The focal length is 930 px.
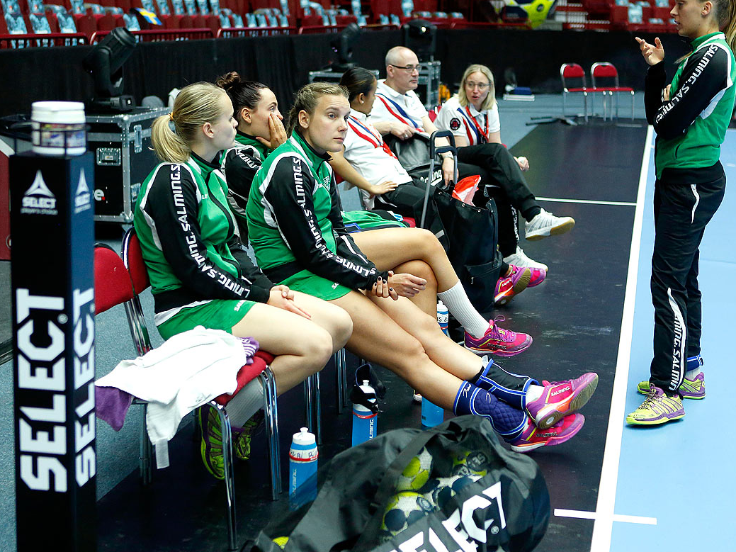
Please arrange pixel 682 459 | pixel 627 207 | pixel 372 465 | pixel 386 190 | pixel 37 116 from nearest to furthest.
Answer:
pixel 37 116
pixel 372 465
pixel 682 459
pixel 386 190
pixel 627 207

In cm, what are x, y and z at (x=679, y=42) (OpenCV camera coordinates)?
(586, -438, 1736)

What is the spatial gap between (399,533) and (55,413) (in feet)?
2.97

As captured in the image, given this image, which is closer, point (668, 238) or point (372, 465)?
point (372, 465)

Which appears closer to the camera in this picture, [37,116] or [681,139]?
[37,116]

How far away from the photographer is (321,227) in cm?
359

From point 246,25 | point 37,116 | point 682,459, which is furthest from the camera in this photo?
point 246,25

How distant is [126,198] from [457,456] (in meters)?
4.27

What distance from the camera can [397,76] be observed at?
5.38m

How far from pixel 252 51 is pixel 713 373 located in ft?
23.0

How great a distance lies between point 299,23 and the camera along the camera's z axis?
14.6 metres

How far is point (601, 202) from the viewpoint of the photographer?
8.04 metres

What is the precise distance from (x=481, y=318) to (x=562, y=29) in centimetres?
1605

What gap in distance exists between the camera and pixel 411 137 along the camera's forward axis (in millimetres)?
5268

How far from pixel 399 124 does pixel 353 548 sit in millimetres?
3311

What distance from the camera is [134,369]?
9.03 feet

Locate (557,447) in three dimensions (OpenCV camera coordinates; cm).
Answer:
(71, 64, 348)

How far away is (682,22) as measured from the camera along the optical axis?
3488 millimetres

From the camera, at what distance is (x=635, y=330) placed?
4.80 meters

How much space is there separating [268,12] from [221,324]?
37.0ft

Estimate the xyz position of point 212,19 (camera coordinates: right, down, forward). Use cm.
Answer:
(-193, -319, 1162)

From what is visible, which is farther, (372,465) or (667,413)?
(667,413)

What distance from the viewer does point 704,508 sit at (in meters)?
3.04
